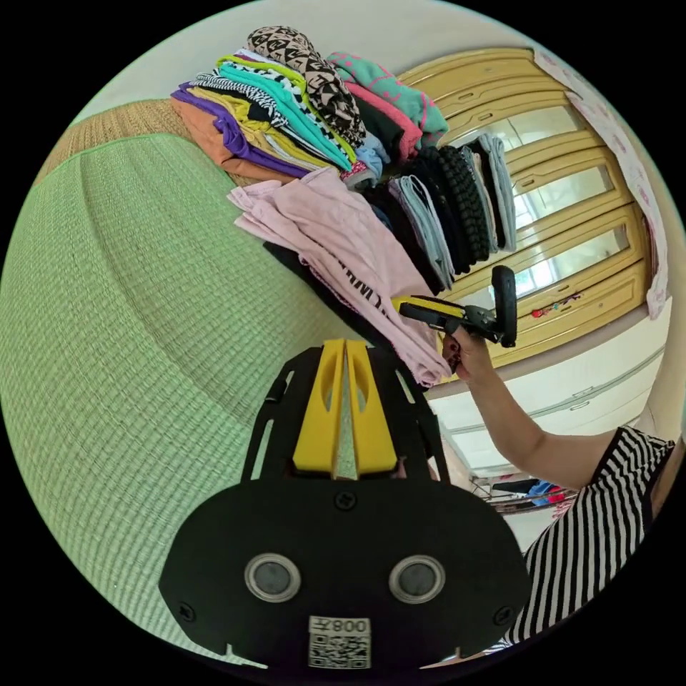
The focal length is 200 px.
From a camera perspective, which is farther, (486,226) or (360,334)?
(486,226)

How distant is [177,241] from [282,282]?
0.121 meters

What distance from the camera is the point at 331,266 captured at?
238mm

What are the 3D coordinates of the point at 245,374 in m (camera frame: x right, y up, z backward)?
(-0.081, -0.019, -0.151)

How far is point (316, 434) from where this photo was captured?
71 millimetres

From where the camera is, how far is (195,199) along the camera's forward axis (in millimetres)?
150

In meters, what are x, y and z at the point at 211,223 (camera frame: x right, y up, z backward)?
(-0.144, 0.136, -0.162)

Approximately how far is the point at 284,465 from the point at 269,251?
0.229 meters

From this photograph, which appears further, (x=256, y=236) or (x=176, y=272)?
(x=256, y=236)

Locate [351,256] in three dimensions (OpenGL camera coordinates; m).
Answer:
(0.009, 0.119, -0.242)

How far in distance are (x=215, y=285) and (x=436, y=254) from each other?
1.984 ft

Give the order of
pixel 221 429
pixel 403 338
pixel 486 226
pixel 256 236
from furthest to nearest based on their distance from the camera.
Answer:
pixel 486 226 → pixel 403 338 → pixel 256 236 → pixel 221 429

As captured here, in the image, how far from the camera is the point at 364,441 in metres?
0.069

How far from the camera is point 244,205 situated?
0.199 m

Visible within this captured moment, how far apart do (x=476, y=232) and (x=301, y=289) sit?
0.581 metres

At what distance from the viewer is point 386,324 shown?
26.6 cm

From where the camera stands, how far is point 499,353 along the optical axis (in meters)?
1.077

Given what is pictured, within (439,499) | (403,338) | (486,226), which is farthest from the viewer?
(486,226)

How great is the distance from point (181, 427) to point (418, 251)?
2.145 feet

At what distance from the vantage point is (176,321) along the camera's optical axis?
4.72 inches

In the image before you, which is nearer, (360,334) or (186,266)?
(186,266)

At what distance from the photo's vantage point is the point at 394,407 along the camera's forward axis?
8.0 centimetres

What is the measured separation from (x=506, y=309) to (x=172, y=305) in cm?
36.9
